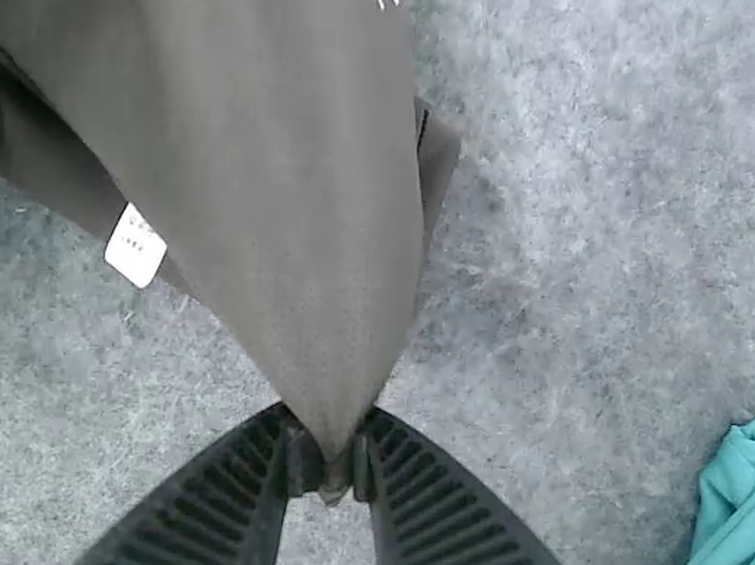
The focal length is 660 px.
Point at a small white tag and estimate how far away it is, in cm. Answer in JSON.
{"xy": [134, 254], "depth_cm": 20.5}
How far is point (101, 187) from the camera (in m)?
0.20
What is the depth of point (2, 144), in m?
0.19
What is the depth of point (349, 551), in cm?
23.2
